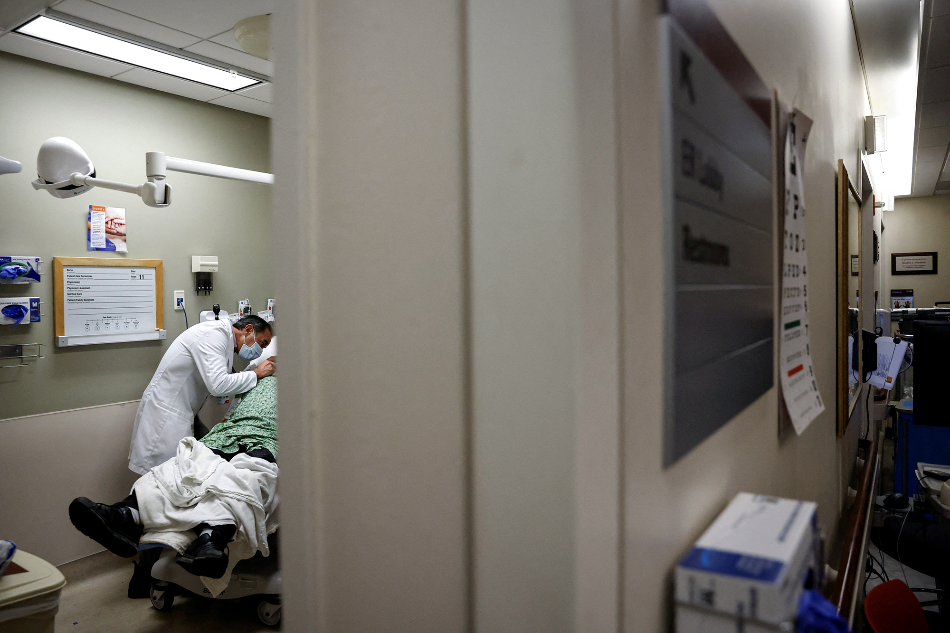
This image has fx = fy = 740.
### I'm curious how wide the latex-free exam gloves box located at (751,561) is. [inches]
5.8 inches

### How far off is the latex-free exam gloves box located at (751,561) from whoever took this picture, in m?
0.854 meters

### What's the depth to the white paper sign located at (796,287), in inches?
54.7 inches

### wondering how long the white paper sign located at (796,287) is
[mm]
593 millimeters

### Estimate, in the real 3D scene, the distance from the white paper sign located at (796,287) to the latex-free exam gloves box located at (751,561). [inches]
27.2 inches

